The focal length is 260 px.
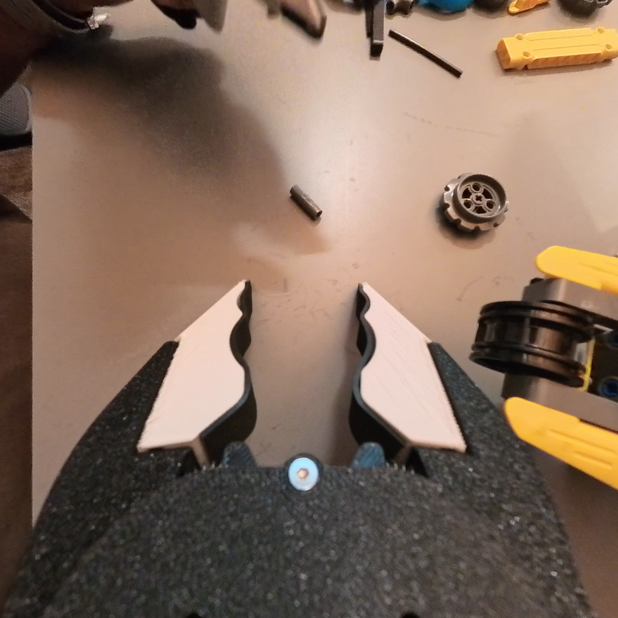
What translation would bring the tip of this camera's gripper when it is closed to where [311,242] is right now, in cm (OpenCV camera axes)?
(0.2, -2.7, 0.9)

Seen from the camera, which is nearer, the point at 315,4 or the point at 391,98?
the point at 315,4

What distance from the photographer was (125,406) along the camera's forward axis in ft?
0.23

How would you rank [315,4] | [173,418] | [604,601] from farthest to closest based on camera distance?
[604,601] > [315,4] > [173,418]

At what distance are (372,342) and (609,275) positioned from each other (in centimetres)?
7.7

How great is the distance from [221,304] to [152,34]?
234 mm

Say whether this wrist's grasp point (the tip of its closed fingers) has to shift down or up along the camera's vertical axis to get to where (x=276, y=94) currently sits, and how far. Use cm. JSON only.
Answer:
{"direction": "up", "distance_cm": 13.9}

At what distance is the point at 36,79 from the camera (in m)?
0.18

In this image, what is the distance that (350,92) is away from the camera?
0.19 meters

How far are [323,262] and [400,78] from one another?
0.16m

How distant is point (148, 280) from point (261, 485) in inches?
5.66

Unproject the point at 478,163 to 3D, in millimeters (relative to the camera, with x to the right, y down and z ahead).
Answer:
(116, -99, 177)

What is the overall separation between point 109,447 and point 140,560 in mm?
28

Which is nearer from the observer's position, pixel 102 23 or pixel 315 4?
pixel 315 4

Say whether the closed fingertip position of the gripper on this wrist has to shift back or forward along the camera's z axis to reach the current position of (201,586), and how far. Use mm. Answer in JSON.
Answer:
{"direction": "back", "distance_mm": 114}

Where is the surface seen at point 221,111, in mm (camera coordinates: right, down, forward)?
(-61, -138, 181)

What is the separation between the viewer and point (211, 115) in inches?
7.10

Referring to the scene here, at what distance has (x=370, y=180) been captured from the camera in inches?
6.80

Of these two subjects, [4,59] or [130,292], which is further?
[4,59]

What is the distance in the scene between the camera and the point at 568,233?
0.17 metres

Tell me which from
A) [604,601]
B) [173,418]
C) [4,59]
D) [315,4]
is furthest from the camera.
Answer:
[4,59]

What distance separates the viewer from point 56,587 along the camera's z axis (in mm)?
41

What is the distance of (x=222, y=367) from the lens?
81mm

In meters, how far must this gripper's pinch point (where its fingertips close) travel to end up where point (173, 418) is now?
0.10

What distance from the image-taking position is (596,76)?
0.20 meters

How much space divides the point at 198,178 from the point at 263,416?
0.505 feet

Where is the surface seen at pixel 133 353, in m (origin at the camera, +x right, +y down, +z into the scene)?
(-0.098, 0.025, 0.144)
